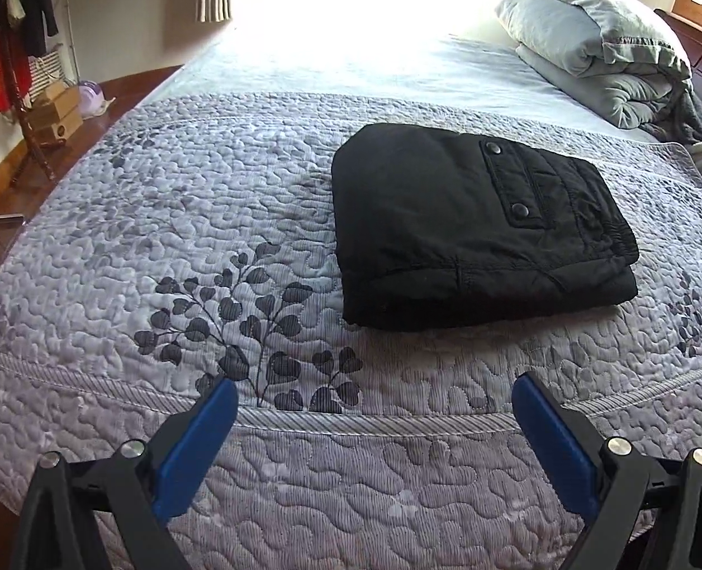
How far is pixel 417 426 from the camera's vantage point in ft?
0.772

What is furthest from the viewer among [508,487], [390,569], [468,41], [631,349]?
[468,41]

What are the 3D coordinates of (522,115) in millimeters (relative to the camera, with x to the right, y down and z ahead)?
(392, -393, 651)

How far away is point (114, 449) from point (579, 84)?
53.00 inches

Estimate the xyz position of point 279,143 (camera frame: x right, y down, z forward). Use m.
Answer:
(-0.106, -0.205, 0.461)

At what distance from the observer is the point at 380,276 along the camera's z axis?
234mm

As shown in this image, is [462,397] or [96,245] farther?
[96,245]

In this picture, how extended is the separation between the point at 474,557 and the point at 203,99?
796 mm

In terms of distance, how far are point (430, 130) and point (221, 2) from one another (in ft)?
6.623

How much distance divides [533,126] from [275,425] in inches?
29.45

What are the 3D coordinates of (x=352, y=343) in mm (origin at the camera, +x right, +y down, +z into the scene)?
(1, 46, 267)

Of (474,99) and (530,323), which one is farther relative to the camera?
(474,99)

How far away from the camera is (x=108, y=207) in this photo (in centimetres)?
35.3

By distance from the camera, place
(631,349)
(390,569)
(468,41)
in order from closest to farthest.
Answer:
(390,569), (631,349), (468,41)

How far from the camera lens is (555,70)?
87.3 cm

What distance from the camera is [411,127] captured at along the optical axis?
13.39 inches

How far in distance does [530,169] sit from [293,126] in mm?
361

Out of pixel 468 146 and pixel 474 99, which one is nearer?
pixel 468 146

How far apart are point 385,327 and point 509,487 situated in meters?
0.160

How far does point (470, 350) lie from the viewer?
273mm

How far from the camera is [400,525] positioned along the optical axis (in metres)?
0.189

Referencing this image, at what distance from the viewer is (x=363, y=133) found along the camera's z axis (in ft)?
1.092

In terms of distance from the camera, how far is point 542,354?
27.7cm
